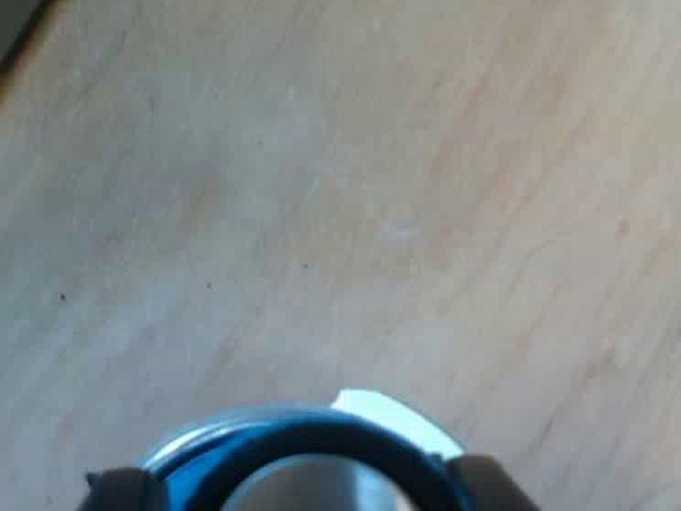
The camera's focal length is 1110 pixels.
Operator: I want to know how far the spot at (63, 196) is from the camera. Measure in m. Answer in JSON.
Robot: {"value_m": 0.226}
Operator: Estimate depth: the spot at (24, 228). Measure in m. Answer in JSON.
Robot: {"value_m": 0.223}
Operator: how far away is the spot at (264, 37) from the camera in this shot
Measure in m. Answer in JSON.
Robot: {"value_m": 0.240}
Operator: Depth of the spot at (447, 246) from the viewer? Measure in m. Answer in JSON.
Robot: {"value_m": 0.227}
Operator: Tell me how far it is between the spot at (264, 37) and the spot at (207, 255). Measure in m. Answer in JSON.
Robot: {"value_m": 0.051}
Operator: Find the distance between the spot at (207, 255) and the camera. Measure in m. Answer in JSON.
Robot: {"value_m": 0.224}
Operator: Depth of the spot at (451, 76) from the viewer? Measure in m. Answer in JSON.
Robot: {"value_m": 0.240}
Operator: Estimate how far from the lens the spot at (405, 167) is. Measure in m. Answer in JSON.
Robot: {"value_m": 0.232}
